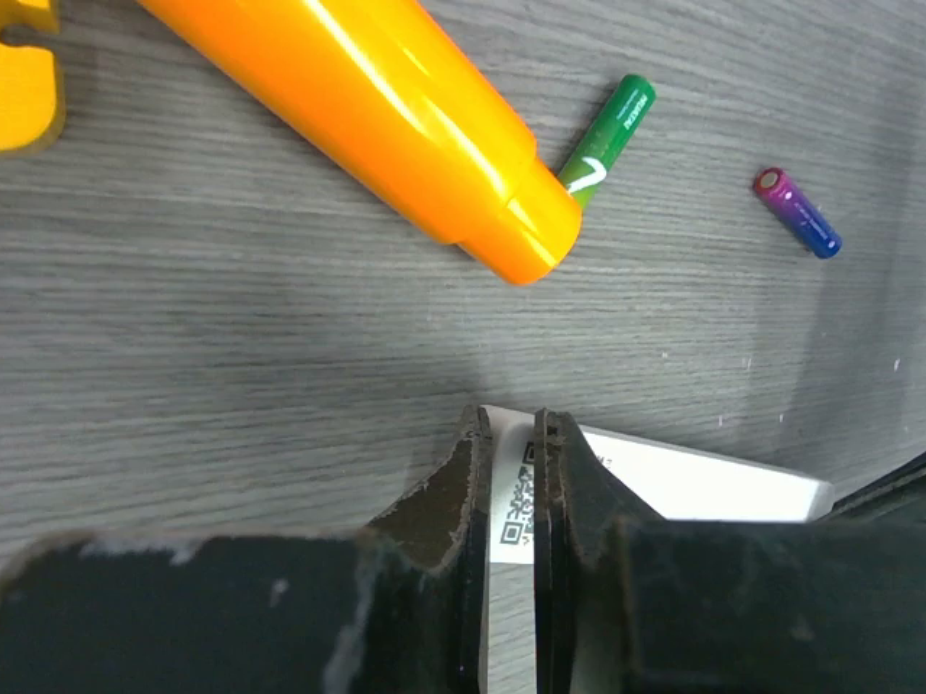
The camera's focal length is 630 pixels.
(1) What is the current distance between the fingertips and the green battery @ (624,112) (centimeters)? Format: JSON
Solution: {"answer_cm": 8.3}
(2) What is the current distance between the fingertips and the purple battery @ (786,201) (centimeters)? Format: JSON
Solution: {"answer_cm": 11.8}
